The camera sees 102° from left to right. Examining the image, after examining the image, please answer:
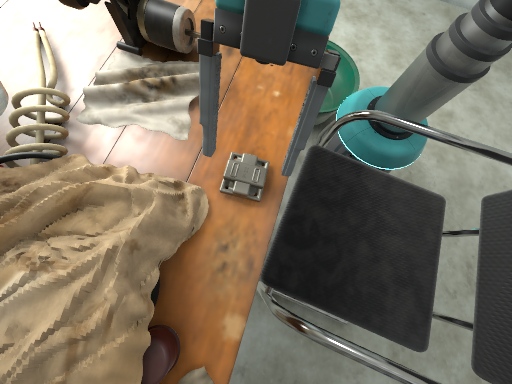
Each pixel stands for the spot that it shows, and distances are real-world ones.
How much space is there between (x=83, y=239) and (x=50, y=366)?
0.310ft

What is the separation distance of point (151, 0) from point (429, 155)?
149.6cm

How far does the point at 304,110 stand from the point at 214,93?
0.083m

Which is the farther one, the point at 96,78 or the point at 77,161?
the point at 96,78

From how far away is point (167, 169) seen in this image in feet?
0.906

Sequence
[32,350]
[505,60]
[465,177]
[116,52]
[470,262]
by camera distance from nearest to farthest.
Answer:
[32,350], [116,52], [470,262], [465,177], [505,60]

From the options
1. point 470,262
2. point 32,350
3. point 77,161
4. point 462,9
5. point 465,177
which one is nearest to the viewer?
point 32,350

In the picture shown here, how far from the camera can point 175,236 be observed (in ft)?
0.766

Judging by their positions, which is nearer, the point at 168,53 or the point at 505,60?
the point at 168,53

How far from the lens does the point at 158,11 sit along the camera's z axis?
28.5 cm

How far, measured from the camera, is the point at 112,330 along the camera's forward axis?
0.550 feet

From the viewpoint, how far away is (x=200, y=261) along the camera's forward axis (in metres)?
0.246

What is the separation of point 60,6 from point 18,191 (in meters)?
0.358

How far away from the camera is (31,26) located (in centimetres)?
32.8

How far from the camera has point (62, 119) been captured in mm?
275

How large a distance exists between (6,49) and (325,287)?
0.744m

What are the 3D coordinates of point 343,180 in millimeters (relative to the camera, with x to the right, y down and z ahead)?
(261, -34, 625)

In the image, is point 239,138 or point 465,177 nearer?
point 239,138

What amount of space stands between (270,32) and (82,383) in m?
0.287

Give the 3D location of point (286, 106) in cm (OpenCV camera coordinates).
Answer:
(4.7, -13.1, 32.2)

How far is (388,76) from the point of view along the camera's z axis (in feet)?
4.558

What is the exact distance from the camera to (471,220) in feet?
3.696

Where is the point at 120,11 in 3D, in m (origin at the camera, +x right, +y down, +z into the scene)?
(-0.178, -0.237, 0.275)
